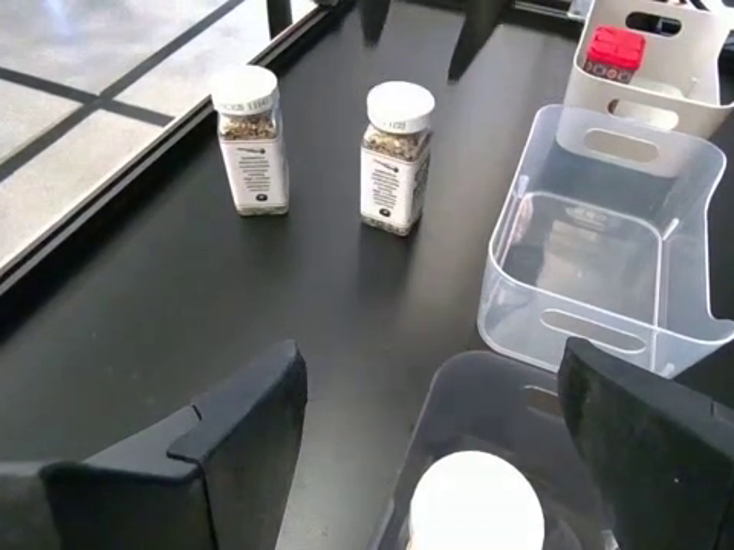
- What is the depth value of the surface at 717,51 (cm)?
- The camera is 50.2 centimeters from the surface at 717,51.
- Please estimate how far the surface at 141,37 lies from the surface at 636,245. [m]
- That's roughly 2.796 meters.
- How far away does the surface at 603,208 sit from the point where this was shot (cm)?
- 43.8 centimeters or so.
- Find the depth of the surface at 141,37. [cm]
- About 254.6 centimeters from the camera.
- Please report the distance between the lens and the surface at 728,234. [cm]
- The depth is 42.9 centimeters.
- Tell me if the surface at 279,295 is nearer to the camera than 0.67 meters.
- Yep
